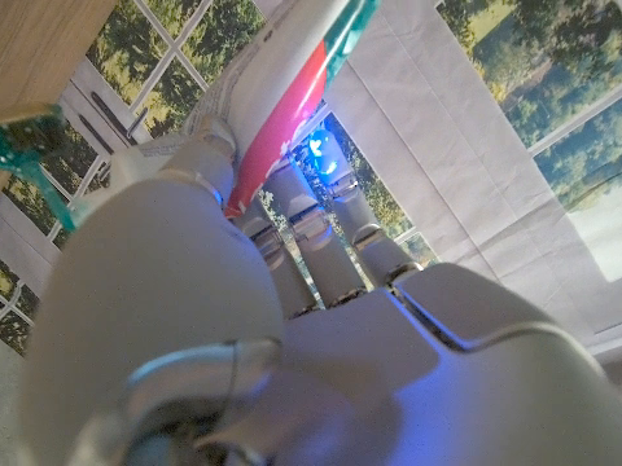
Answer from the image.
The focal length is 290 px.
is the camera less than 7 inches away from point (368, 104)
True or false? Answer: False
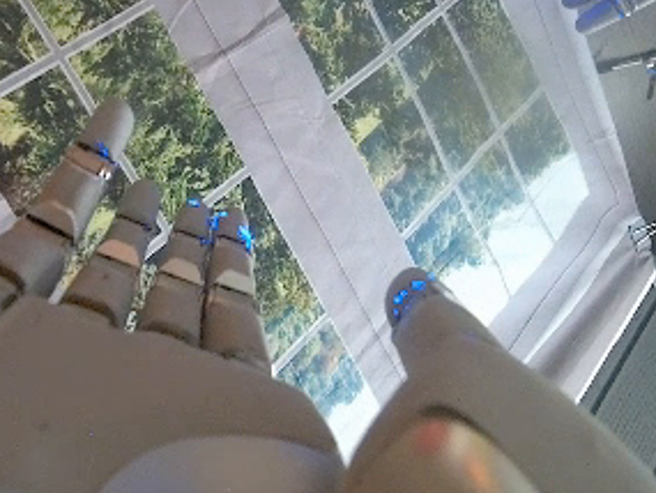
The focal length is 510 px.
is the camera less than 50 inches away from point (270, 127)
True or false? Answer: True
